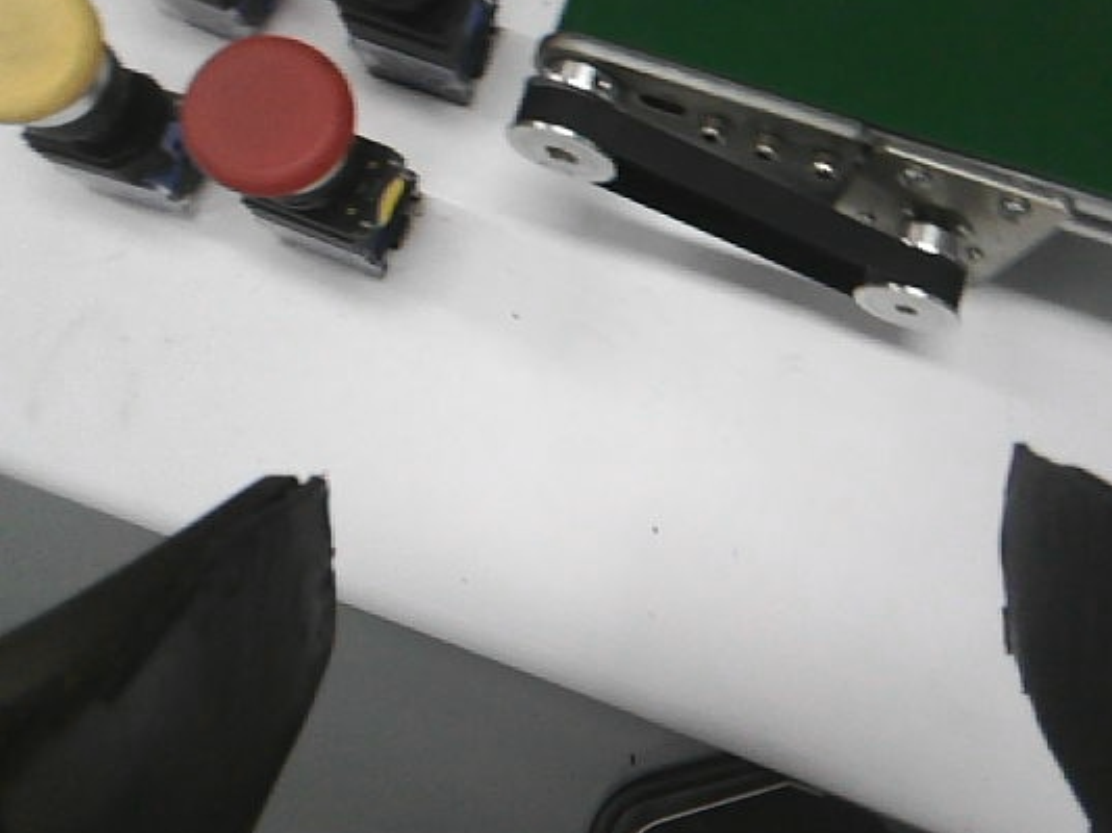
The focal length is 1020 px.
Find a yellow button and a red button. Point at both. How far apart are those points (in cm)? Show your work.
Yellow button: pixel (51, 40), depth ≈ 23.3 cm
Red button: pixel (269, 107), depth ≈ 23.2 cm
Offset in the image plane ≈ 5.2 cm
Depth offset = 23.3 − 23.2 = 0.1 cm
Total distance = √(offset in the image plane² + depth offset²) = √(5.2² + 0.1²) = 5.2 cm
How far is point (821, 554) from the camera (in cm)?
28.4
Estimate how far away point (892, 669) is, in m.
0.278
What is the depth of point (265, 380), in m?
0.291
